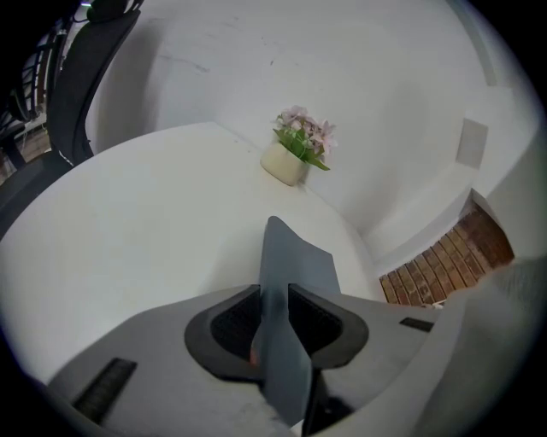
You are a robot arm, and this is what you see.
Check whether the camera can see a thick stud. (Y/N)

N

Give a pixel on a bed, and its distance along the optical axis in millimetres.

No bed in this image

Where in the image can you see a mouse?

Mouse not found

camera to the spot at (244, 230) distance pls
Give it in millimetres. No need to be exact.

About 160 mm

